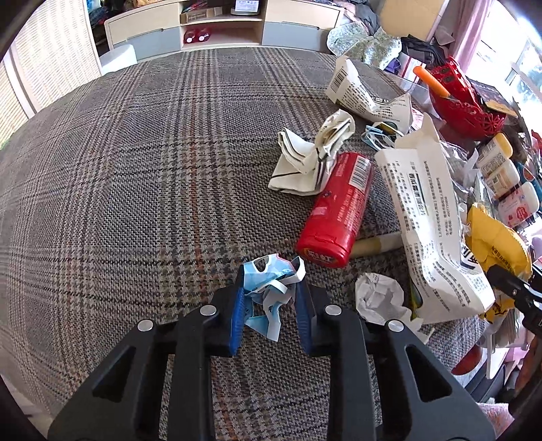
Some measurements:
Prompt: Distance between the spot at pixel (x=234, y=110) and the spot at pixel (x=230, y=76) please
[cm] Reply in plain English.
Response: The segment joining the spot at pixel (x=234, y=110) and the spot at pixel (x=230, y=76) has a length of 8.5 centimetres.

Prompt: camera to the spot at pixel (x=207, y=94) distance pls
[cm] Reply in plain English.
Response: Looking through the camera, the spot at pixel (x=207, y=94) is about 20.2 centimetres away.

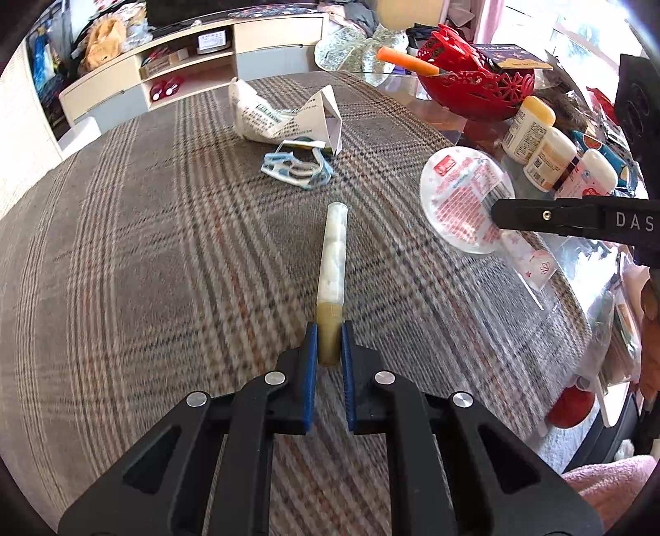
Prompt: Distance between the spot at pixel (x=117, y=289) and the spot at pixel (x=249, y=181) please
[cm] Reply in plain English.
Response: The segment joining the spot at pixel (x=117, y=289) and the spot at pixel (x=249, y=181) has a length of 13.2 centimetres.

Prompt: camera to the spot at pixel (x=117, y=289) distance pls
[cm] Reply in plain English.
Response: Looking through the camera, the spot at pixel (x=117, y=289) is about 13.0 centimetres away.

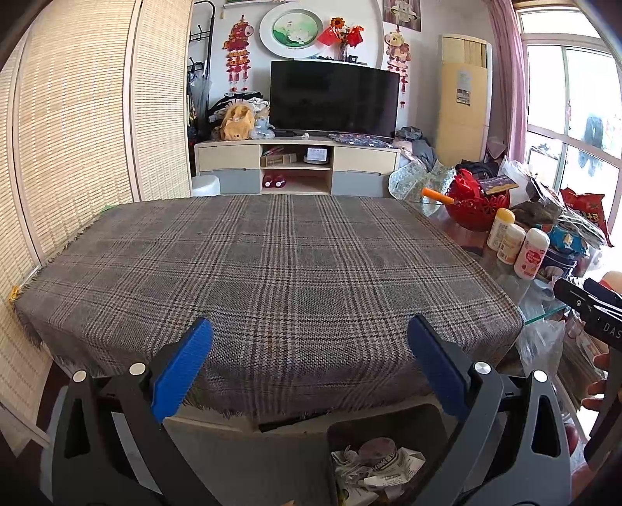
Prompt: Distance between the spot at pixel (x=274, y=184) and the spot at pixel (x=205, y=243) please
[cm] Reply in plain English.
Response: The segment joining the spot at pixel (x=274, y=184) and the spot at pixel (x=205, y=243) has a length of 139.7 centimetres.

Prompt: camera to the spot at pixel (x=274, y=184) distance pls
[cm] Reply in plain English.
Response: Looking through the camera, the spot at pixel (x=274, y=184) is about 172.7 centimetres away.

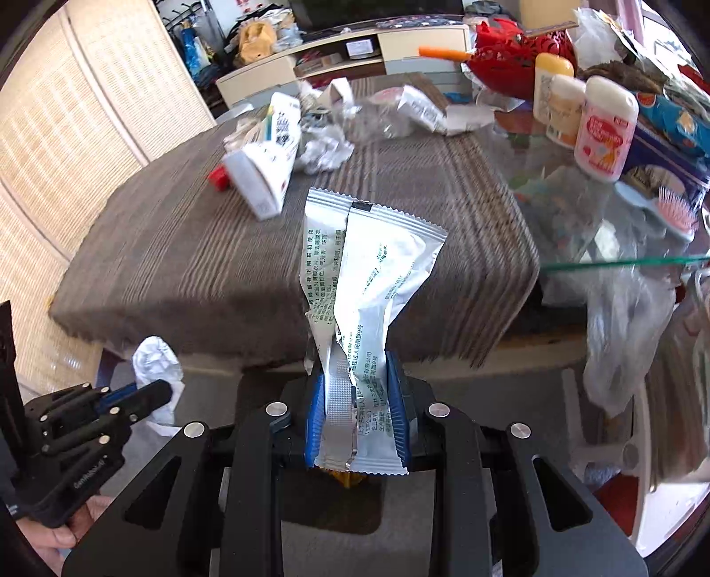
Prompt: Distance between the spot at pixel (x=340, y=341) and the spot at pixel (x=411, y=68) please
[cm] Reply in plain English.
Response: The segment joining the spot at pixel (x=340, y=341) and the spot at pixel (x=411, y=68) has a length of 159.4 centimetres.

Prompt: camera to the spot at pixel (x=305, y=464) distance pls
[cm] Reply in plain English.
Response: Looking through the camera, the spot at pixel (x=305, y=464) is about 6.3 centimetres away.

